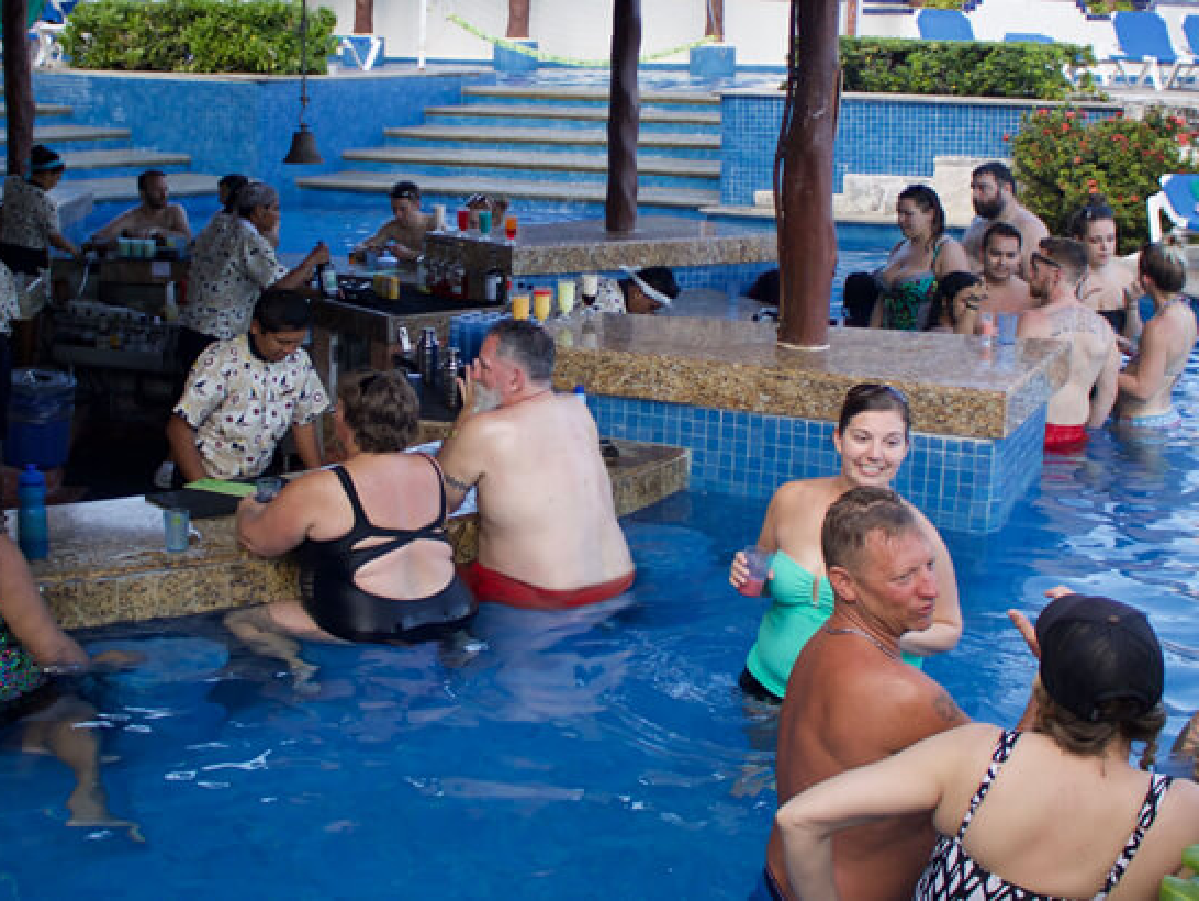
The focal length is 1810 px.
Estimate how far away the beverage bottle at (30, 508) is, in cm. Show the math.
Edges: (30, 467), (33, 560)
Actual size ~ 28.0 cm
Size in the image = sqrt((33 - 30)**2 + (560 - 467)**2) = 93 px
Depth = focal length * actual size / size in the image = 1810 * 28.0 / 93 = 544.9 cm
